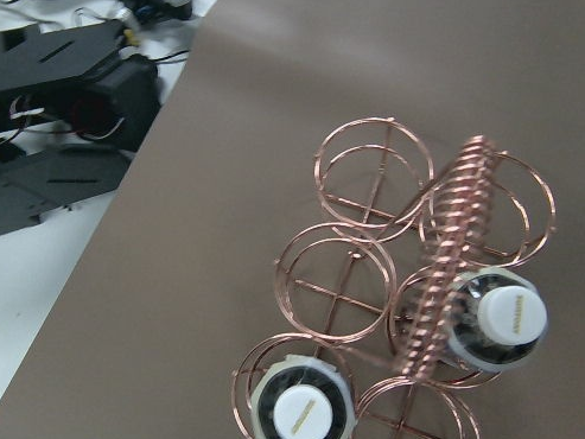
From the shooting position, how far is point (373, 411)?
1.584ft

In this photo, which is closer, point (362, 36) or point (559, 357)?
point (559, 357)

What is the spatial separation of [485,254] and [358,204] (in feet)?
0.401

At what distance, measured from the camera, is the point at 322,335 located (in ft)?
1.628

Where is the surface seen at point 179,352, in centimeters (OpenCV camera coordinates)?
(-10.5, 12.5, 51.0)

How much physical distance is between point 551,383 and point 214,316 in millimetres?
300

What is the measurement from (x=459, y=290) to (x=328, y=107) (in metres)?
0.286

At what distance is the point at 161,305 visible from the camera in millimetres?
522

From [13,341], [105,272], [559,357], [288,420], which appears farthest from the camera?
[13,341]

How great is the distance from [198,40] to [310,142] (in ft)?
0.548

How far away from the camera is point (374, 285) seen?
50.9 centimetres

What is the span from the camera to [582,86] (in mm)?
535

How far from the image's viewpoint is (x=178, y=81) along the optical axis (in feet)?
1.892

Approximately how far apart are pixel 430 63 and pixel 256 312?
0.298m

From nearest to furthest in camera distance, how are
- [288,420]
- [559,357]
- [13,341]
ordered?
[288,420] < [559,357] < [13,341]

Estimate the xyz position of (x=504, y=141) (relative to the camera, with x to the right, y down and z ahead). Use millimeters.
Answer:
(200, -73, 529)

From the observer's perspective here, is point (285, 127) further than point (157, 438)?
Yes

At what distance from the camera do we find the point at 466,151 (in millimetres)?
367

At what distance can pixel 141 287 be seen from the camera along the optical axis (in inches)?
20.80

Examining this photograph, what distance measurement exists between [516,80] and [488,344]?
332 millimetres

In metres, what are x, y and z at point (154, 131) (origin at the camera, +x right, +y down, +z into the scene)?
(-0.142, -0.091, 0.566)

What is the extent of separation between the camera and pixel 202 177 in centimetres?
54.9

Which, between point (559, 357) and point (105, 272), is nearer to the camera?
point (559, 357)
